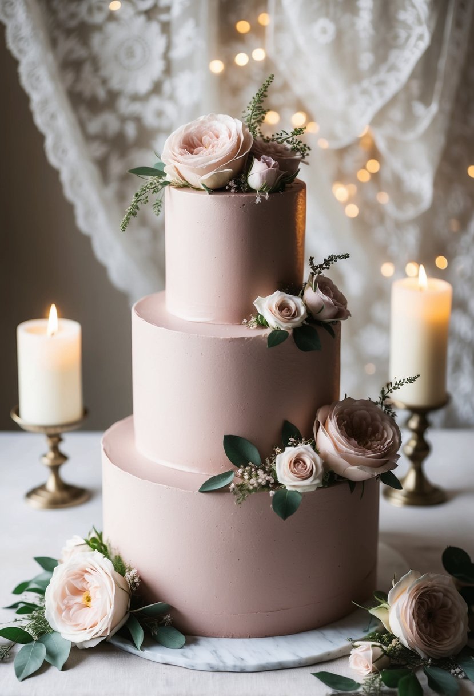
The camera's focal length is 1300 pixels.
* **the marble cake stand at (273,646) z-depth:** 1.16 m.
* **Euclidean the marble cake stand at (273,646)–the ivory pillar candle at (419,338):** 0.44 m.
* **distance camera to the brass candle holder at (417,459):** 1.49 m.
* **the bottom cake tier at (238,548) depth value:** 1.14 m.
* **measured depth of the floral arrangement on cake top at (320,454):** 1.14 m.
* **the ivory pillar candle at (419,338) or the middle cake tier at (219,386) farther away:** The ivory pillar candle.
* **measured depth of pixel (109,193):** 1.69 m.
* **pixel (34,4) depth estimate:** 1.59 m.
